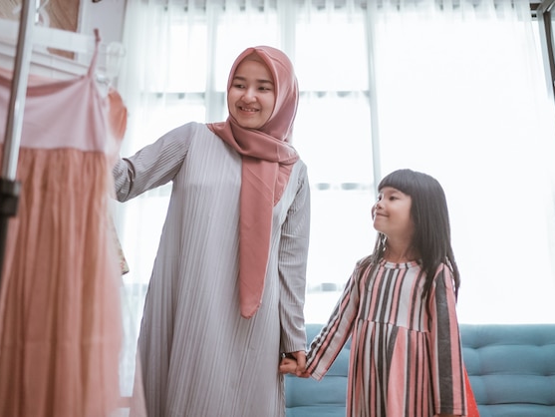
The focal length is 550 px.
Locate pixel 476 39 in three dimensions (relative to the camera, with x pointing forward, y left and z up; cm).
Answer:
(326, -118, 100)

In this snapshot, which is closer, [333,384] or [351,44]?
[333,384]

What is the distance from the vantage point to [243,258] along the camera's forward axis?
48.5 inches

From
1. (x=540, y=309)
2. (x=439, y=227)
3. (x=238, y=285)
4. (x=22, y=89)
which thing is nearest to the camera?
(x=22, y=89)

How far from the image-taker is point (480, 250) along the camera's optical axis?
117 inches

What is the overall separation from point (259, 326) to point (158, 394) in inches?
10.3

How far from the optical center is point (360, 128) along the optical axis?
3145 mm

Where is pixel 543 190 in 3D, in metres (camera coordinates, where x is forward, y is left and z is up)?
(3.02, -1.46, 0.10)

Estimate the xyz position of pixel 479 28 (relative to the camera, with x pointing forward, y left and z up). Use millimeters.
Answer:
(3274, -1207, 1073)

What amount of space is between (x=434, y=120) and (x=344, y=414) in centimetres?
179

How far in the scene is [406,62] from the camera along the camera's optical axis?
3.23m

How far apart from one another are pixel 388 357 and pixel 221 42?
7.89ft

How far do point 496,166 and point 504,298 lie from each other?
738 mm

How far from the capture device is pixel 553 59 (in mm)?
3138

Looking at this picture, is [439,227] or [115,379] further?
[439,227]

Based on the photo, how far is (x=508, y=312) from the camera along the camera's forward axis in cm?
288

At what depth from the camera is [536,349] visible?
2229 millimetres

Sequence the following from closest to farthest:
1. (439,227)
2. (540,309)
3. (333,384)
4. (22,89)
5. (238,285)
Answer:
1. (22,89)
2. (238,285)
3. (439,227)
4. (333,384)
5. (540,309)

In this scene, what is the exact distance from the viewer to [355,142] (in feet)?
10.3

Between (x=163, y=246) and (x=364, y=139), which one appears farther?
(x=364, y=139)

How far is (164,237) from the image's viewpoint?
127 centimetres

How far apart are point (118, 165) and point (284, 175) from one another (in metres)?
0.42

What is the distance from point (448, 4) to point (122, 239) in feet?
7.76
